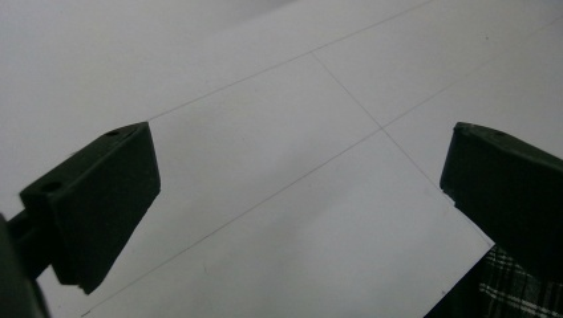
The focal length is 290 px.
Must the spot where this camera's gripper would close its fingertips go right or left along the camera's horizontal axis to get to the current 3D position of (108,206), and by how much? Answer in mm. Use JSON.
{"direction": "left", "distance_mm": 45}

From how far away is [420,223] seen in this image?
19.1 cm

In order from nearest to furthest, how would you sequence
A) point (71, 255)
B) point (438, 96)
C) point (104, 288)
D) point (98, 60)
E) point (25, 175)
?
point (71, 255) → point (104, 288) → point (25, 175) → point (98, 60) → point (438, 96)

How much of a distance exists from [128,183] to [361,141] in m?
0.174

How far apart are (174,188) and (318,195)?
0.301 feet

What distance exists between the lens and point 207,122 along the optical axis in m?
0.206

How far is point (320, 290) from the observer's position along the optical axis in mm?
164

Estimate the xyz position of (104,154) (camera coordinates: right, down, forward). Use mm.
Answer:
(-41, -1, 67)

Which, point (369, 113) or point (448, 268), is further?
point (369, 113)

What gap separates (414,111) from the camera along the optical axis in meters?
0.235

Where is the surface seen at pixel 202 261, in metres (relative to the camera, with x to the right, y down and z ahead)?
(-0.045, 0.058, 0.163)

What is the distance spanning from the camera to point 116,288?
15.1 cm

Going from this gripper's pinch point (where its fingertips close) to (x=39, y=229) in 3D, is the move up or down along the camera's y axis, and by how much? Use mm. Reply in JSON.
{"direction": "down", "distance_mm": 18}

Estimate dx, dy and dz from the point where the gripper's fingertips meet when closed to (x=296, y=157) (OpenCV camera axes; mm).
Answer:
(6, 3, 95)

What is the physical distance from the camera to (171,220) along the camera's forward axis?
171 millimetres

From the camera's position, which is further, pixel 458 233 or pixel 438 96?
pixel 438 96

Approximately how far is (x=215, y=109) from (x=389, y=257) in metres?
0.155

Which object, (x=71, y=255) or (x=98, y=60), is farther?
(x=98, y=60)

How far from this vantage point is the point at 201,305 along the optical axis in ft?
0.500

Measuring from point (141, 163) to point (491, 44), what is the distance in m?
0.347

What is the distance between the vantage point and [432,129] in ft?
0.751

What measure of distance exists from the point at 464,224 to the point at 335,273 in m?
0.098

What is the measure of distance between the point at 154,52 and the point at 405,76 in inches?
8.39

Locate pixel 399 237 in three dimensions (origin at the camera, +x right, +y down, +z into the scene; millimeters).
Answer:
(75, 50, 184)

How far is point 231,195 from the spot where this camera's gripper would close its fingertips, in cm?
8.8

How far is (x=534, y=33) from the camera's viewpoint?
12.00 inches

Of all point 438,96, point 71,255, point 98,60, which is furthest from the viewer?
point 438,96
